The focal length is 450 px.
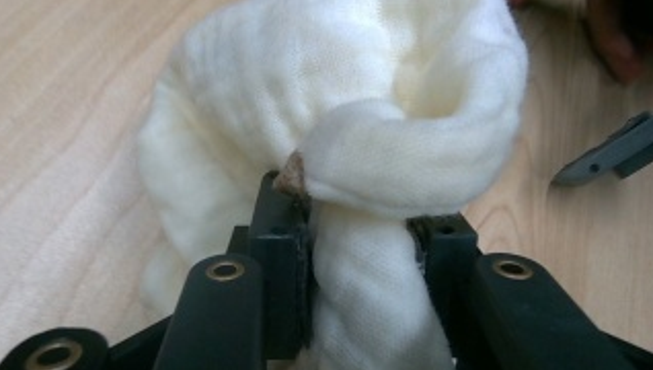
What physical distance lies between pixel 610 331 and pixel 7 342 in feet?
0.60

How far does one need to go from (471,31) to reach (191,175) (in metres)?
0.07

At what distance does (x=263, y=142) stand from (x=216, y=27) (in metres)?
0.03

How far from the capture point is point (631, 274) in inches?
6.66

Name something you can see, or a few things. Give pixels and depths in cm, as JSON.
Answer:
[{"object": "cloth", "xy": [339, 87], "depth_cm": 9.1}]

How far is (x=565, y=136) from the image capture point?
19.8 centimetres

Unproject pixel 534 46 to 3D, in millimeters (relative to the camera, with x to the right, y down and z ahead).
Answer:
(102, -68, 225)

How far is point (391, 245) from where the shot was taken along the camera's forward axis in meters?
0.08

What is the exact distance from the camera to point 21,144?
5.04 inches

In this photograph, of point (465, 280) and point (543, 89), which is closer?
point (465, 280)

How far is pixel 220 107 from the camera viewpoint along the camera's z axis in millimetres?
101

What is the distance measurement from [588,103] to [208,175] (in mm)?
188

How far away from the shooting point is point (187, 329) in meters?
0.06

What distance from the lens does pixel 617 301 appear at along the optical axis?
0.16 metres

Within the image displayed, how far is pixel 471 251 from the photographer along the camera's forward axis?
82 millimetres

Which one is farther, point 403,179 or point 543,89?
point 543,89

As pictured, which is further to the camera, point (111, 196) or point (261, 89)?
point (111, 196)

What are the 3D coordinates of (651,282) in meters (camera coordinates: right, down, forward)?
(0.124, 0.037, 0.170)
